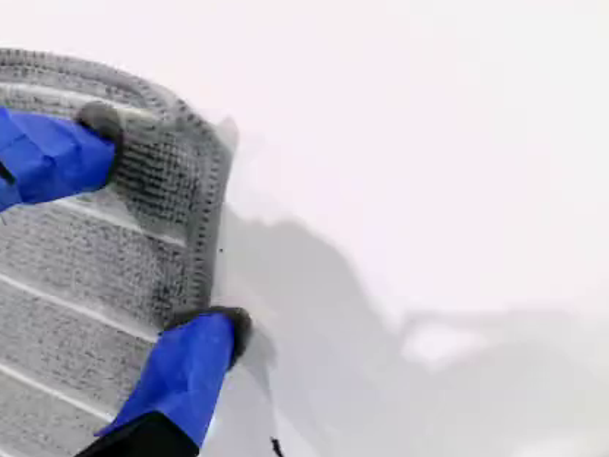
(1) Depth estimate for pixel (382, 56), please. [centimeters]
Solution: 14.3 cm from the camera.
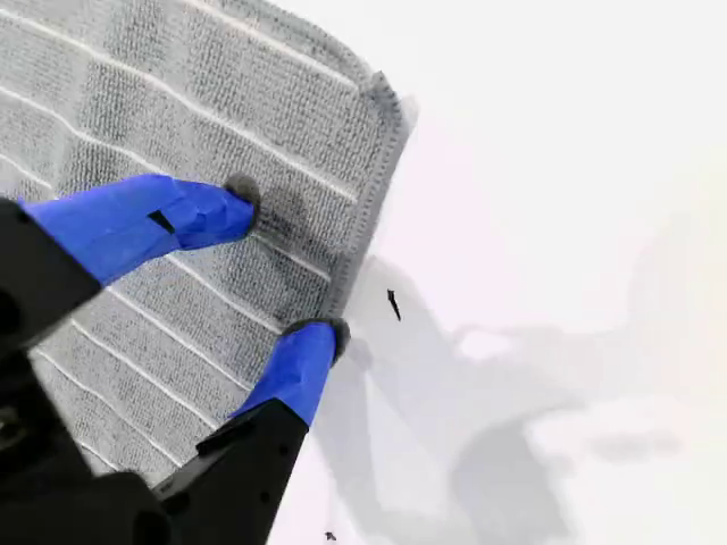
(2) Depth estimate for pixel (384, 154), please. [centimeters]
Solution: 13.7 cm from the camera.
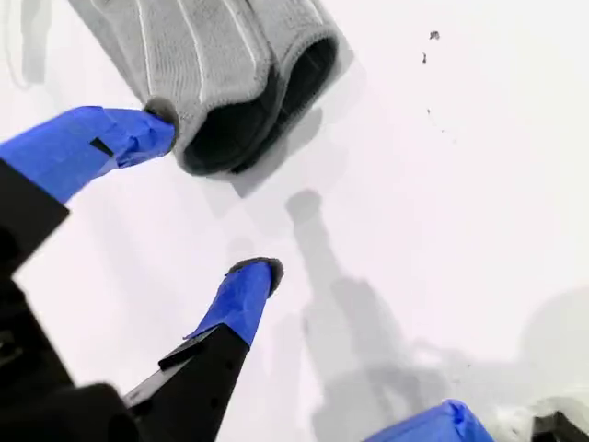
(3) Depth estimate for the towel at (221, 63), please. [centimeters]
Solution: 17.7 cm from the camera.
